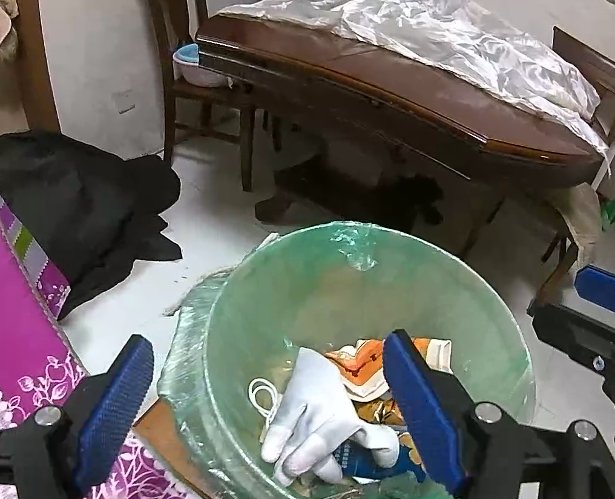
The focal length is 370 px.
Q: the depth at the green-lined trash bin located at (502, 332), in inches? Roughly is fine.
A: approximately 11 in
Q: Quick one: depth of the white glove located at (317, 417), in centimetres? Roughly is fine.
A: approximately 25 cm
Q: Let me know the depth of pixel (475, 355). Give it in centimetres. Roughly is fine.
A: approximately 29 cm
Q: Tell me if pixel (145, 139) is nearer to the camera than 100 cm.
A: no
